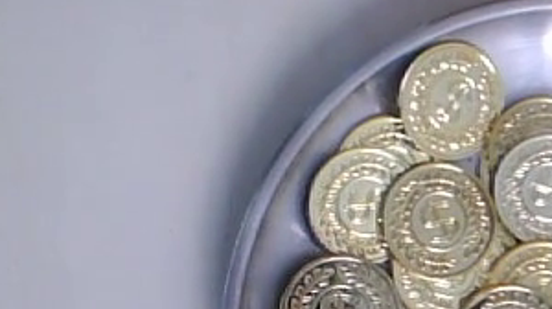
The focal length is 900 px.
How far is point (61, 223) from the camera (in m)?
0.267
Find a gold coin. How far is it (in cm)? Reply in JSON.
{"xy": [453, 91], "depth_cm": 26.9}
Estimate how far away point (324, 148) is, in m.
0.268
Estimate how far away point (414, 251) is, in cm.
26.4
